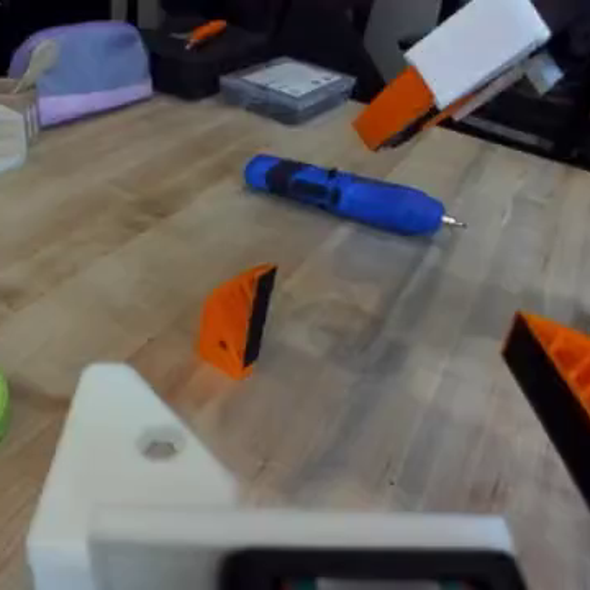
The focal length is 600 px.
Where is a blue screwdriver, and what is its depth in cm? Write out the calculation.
Pixel: (387, 205)
Edges: (244, 172), (464, 224)
Apparent size = √((464 - 244)² + (224 - 172)²) = 226 px
Real size ≈ 23.9 cm
Distance = focal length × real size / apparent size = 600 × 23.9 / 226 = 63.5 cm
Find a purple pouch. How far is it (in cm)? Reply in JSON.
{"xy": [99, 79], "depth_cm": 74.5}
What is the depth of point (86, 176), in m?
0.627
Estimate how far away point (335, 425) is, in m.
0.384
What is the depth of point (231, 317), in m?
0.390
